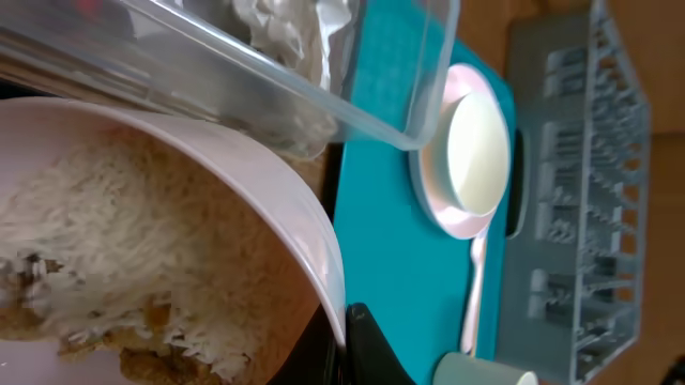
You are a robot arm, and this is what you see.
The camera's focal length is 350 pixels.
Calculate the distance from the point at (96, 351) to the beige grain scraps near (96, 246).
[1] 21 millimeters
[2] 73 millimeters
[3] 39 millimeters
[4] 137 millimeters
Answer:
3
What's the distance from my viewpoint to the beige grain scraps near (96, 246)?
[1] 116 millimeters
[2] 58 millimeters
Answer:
1
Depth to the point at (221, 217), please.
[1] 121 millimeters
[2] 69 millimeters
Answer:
1
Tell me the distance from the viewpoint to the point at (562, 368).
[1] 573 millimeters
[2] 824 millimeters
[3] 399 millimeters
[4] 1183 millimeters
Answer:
3
